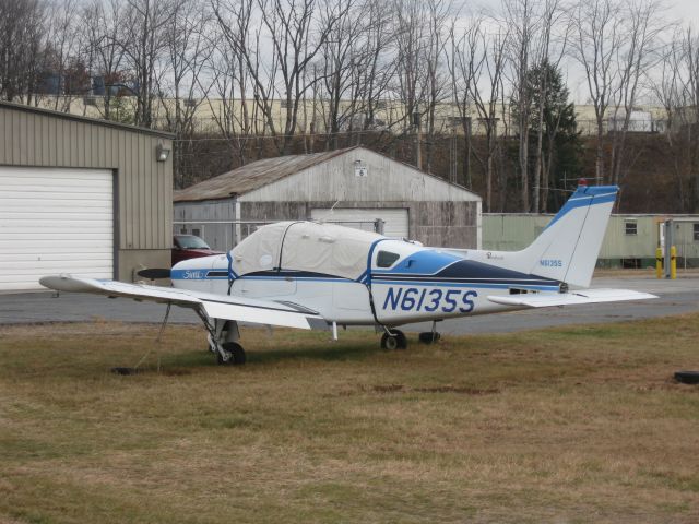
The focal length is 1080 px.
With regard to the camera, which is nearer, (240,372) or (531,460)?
(531,460)

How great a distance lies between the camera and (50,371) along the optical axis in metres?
13.6

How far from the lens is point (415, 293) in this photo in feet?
47.4

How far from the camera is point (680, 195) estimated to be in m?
70.6

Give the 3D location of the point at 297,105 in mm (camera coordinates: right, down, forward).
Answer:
(-2900, -8760, 60250)

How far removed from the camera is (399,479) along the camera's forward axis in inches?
306

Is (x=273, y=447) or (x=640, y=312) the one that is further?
(x=640, y=312)

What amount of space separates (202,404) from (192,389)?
112 cm

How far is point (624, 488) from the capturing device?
7480mm

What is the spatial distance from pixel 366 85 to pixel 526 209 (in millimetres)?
11657

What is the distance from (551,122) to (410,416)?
58.7 metres

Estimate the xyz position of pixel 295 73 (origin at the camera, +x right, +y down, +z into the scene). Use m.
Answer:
(-3.01, -10.49, 60.00)

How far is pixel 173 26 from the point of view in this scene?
59.2 m

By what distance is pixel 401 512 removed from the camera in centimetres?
689

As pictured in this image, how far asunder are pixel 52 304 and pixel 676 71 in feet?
188

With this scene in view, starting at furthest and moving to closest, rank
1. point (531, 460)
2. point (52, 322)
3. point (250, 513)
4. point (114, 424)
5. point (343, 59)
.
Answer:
point (343, 59), point (52, 322), point (114, 424), point (531, 460), point (250, 513)

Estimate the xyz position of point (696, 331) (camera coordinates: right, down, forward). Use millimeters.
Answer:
(5916, 1183, 18391)

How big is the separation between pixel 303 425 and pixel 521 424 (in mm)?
2018

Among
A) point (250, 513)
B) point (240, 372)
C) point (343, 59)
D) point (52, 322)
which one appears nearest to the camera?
point (250, 513)

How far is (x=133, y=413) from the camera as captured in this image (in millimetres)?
10664

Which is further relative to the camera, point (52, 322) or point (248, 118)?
point (248, 118)

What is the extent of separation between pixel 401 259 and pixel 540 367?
235 cm

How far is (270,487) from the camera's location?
755 cm
